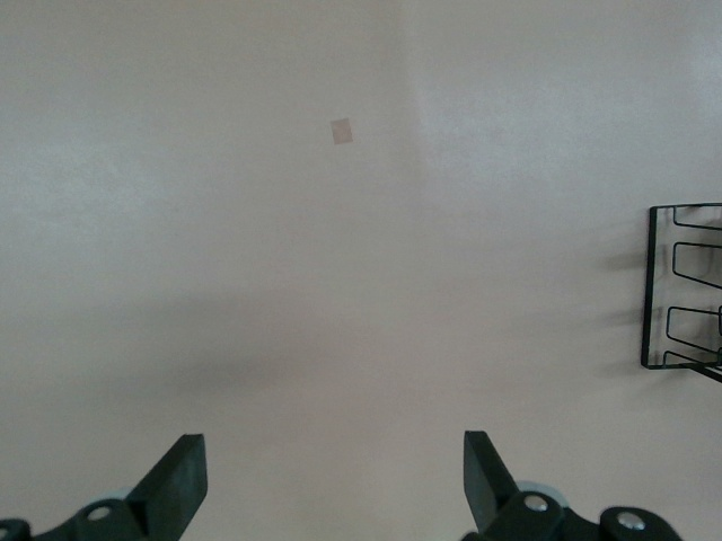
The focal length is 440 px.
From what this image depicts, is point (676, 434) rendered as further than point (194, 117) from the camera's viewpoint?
Yes

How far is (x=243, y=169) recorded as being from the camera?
55.7 centimetres

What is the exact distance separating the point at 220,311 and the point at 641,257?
0.571 m

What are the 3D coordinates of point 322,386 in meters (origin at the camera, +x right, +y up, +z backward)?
(-0.058, -0.152, -0.602)

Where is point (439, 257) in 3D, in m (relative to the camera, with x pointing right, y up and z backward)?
(0.099, 0.024, -0.580)

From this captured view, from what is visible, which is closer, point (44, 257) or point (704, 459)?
point (44, 257)

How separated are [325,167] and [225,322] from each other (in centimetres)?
24.6

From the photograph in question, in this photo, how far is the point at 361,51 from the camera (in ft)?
1.769

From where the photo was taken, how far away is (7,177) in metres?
0.551

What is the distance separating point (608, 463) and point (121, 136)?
0.804 meters

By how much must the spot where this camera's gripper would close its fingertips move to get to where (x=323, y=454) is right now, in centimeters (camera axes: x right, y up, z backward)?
(-4.8, -19.2, -45.3)

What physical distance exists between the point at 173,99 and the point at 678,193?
0.666 meters

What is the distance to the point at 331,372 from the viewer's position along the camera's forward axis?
600mm

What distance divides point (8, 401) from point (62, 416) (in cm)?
7.4

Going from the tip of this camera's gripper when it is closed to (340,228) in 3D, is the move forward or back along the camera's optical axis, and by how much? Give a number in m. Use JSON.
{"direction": "forward", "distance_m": 0.407}

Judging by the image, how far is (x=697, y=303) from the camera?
0.597 metres

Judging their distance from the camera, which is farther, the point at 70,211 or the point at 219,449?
the point at 219,449

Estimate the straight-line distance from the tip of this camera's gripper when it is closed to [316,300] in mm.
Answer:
425

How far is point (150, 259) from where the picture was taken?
1.875ft

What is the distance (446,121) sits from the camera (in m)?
0.554

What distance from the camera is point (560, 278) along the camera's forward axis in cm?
58.8

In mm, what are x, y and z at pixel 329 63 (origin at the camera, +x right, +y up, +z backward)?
(-43, 263, -541)

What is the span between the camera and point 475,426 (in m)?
0.616

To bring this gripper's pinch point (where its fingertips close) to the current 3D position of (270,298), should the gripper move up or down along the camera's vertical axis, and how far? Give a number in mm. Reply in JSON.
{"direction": "up", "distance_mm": 32}

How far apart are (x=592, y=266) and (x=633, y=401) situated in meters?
0.208
